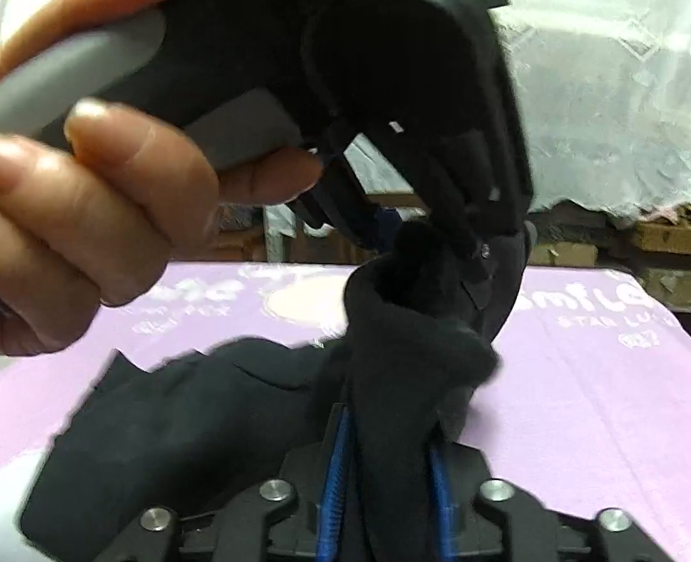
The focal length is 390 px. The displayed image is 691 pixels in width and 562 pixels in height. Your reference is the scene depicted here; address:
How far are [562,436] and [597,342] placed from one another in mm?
180

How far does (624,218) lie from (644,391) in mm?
927

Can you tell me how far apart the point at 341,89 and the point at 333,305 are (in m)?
0.435

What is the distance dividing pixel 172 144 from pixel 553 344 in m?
0.419

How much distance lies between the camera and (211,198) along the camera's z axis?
0.078 metres

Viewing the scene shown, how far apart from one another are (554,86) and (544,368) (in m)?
0.956

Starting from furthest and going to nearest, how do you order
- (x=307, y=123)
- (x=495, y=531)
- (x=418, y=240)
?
(x=418, y=240) > (x=307, y=123) > (x=495, y=531)

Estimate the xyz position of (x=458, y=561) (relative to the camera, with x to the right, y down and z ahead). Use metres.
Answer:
(0.019, 0.050, 0.055)

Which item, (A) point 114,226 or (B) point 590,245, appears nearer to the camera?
(A) point 114,226

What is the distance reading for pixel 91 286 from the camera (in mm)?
67

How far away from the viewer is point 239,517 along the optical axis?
0.205 feet

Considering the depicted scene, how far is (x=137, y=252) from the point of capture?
6.9 centimetres

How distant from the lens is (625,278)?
52.4cm

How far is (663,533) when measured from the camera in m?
0.139

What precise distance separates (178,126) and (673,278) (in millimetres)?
1379

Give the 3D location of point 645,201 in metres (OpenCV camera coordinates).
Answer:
(0.900, -0.273, 0.925)

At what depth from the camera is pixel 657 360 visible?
32.0cm

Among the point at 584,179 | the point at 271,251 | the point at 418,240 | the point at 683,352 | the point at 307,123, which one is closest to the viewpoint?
the point at 307,123

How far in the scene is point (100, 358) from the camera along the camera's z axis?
0.398 meters

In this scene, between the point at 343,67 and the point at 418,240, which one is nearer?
the point at 343,67

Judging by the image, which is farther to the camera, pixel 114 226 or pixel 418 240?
pixel 418 240

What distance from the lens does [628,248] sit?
101.2 centimetres

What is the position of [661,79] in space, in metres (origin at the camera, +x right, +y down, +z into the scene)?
(0.936, -0.665, 0.794)
